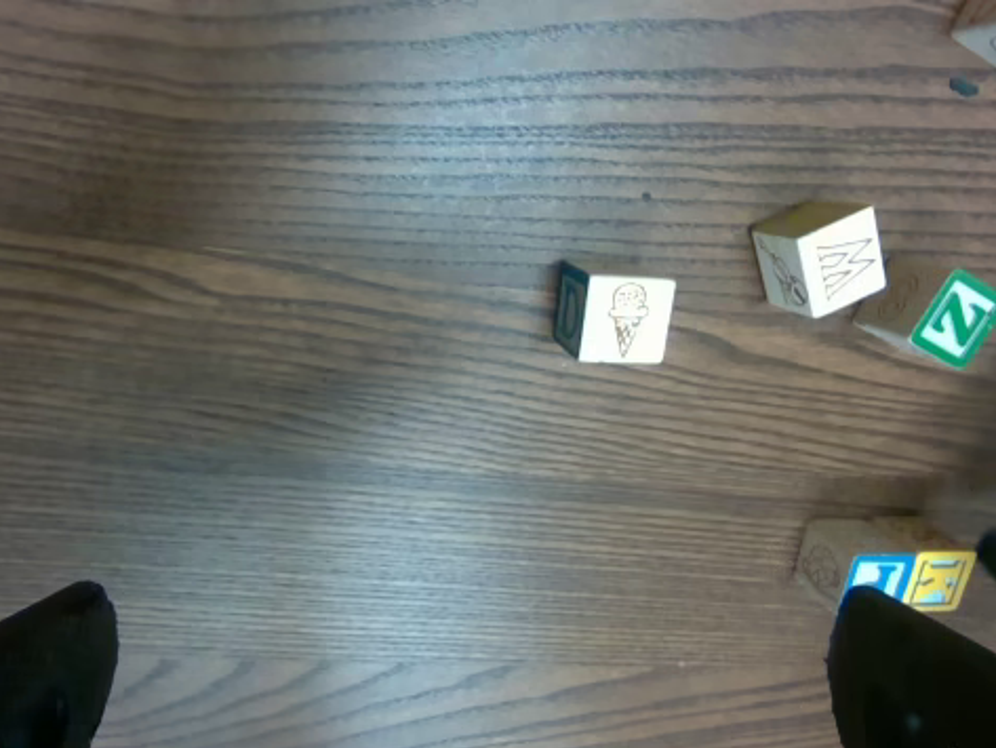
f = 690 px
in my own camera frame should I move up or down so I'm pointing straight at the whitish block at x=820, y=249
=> Up
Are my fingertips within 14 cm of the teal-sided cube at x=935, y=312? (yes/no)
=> No
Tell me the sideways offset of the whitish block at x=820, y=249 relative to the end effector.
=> Right: 12.1 cm
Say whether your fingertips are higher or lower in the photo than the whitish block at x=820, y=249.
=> Lower
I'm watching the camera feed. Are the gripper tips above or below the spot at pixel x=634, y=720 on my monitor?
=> Above
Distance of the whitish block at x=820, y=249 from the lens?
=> 23.0 cm
